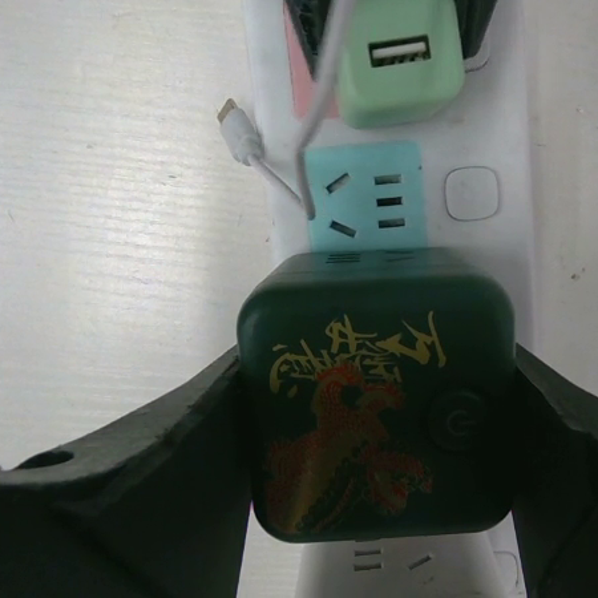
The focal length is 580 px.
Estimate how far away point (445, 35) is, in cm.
11.4
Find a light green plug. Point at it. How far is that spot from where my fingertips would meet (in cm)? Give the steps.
Where the fingertips would meet: at (382, 353), depth ~ 14.9 cm
Light green plug: at (400, 63), depth ~ 11.6 cm
Ahead = object depth - fingertip depth = 11.6 - 14.9 = -3.3 cm
Right of the fingertips ~ 0.4 cm
Down from the fingertips ~ -6.3 cm
Distance = sqrt(ahead**2 + right**2 + down**2) = sqrt((-3.3)**2 + 0.4**2 + (-6.3)**2) = 7.1 cm
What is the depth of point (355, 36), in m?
0.113
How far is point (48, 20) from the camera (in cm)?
18.2
